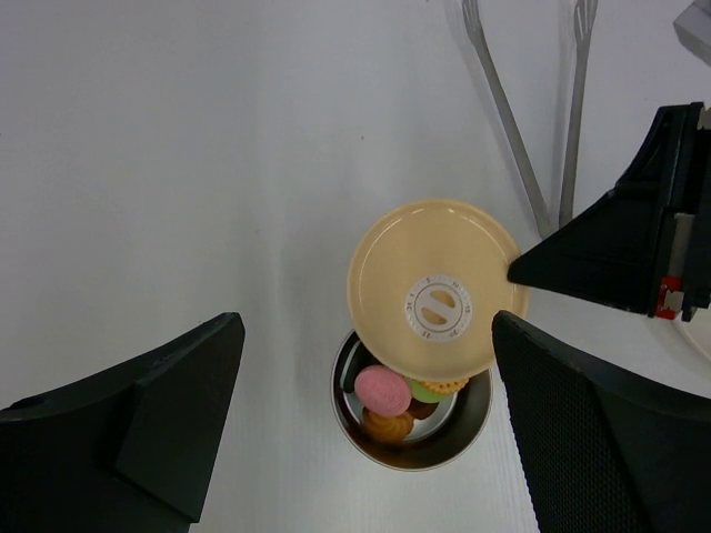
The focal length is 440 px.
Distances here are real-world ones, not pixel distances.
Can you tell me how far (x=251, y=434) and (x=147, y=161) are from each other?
26.4 centimetres

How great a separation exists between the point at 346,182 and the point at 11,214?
30.2cm

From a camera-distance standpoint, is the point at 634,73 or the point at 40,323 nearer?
the point at 40,323

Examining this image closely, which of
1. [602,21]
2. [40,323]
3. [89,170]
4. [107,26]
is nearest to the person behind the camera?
[40,323]

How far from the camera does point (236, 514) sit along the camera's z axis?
0.34 m

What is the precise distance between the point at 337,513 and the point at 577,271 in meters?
0.26

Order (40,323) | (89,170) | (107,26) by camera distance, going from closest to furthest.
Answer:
(40,323)
(89,170)
(107,26)

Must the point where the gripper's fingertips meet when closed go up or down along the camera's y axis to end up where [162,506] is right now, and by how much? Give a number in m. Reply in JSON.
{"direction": "down", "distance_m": 0.034}

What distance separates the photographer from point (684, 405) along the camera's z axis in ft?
0.24

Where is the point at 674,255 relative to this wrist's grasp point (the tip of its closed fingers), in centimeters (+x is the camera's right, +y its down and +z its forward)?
(14.2, -2.4, 4.6)

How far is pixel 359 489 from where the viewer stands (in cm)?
34.8

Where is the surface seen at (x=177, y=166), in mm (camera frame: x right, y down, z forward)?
(-171, -94, 402)

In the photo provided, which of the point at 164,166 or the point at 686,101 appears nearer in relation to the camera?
the point at 164,166

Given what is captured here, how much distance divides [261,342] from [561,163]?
32.9 cm

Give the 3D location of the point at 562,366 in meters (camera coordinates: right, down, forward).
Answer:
(0.045, 0.022, 0.096)

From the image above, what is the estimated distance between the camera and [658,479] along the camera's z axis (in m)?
0.06

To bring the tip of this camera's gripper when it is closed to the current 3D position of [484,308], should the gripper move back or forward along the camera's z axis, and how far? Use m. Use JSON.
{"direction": "forward", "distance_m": 0.123}

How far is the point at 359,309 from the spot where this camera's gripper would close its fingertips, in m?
0.12

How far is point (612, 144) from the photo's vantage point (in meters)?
0.43

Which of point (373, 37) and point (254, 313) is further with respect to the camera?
point (373, 37)

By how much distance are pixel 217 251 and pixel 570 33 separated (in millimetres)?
427

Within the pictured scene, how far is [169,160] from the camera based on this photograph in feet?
1.32

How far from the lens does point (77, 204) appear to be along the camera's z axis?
1.277ft

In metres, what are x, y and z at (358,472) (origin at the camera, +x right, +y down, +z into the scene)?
(-0.002, 0.167, 0.350)

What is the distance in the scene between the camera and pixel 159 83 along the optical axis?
1.378 ft

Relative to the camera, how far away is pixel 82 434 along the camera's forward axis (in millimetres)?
68

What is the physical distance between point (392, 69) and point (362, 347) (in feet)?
0.93
